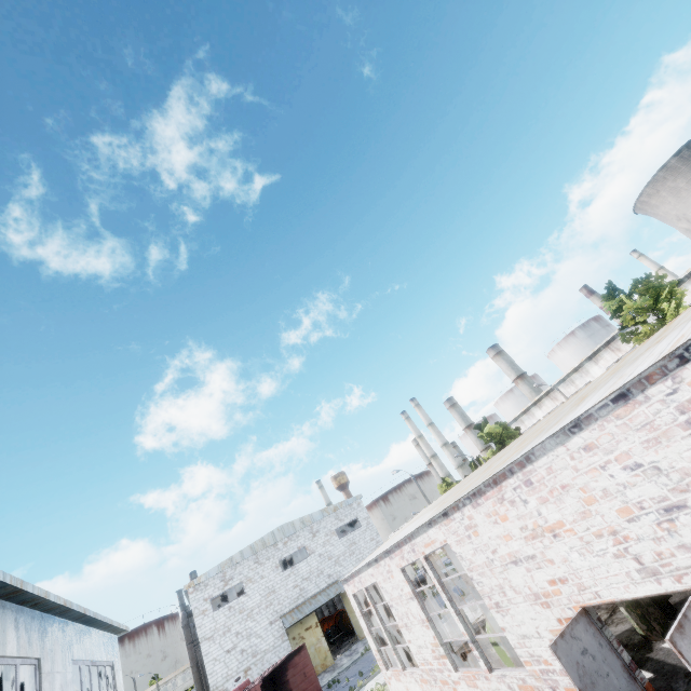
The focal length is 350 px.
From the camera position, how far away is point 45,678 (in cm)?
812

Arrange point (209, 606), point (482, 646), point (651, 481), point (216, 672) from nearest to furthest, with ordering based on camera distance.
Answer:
point (651, 481)
point (482, 646)
point (216, 672)
point (209, 606)

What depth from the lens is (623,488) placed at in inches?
226

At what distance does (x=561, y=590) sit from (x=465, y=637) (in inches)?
186

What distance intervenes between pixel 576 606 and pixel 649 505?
3.05 metres

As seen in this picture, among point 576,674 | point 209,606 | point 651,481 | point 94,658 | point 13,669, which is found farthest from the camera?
point 209,606

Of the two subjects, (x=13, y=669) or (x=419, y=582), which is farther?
(x=419, y=582)

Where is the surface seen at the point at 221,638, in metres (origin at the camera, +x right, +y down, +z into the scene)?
(-10.33, 24.49, 28.86)

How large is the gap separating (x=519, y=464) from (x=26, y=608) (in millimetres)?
11700

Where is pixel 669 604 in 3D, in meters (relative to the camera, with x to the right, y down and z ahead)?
(8.59, 6.85, 9.15)

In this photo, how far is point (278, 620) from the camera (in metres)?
30.6

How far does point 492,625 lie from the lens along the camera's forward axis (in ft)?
33.9

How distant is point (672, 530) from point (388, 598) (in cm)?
1166

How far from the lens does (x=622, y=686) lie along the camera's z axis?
6.11 meters

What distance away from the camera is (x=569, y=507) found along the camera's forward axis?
660 cm

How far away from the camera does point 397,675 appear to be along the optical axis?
14.5 metres

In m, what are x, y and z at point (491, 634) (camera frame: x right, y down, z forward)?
(3.96, 7.82, 9.36)

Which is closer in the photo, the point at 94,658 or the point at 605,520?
the point at 605,520

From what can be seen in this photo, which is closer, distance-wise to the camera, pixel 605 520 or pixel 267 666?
pixel 605 520

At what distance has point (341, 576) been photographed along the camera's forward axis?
112 ft

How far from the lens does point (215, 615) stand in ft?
97.4

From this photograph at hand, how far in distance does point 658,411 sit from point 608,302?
17.8 meters

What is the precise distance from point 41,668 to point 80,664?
11.6ft
